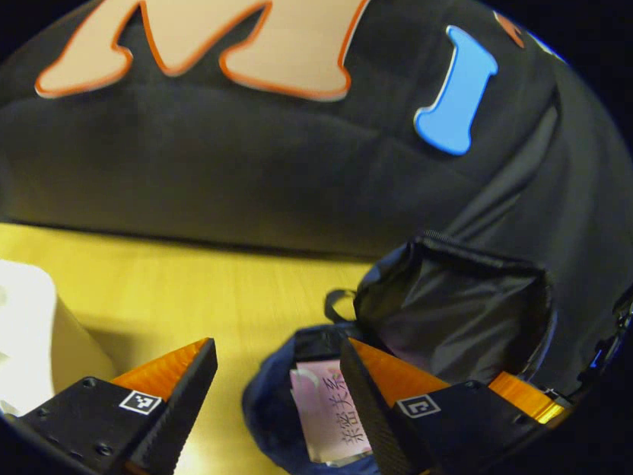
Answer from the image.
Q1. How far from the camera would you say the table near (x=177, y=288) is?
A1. 32.7 centimetres

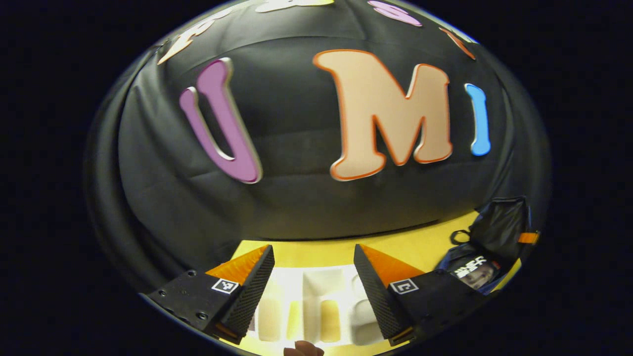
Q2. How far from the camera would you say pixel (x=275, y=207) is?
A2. 41.1 centimetres

